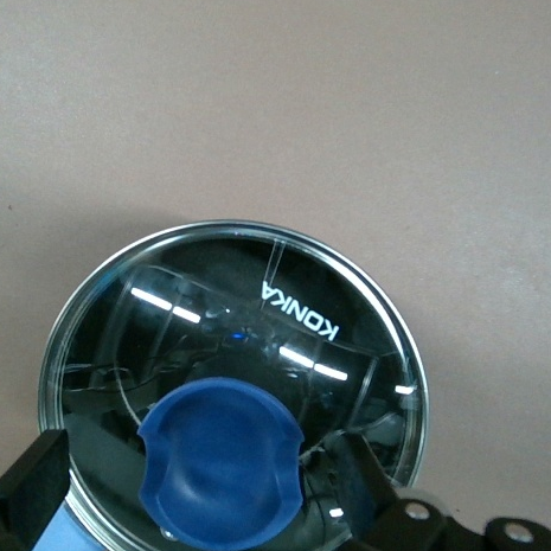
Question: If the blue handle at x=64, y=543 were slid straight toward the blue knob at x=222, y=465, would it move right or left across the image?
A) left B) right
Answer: B

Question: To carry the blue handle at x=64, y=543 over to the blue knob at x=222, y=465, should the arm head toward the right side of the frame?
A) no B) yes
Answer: B

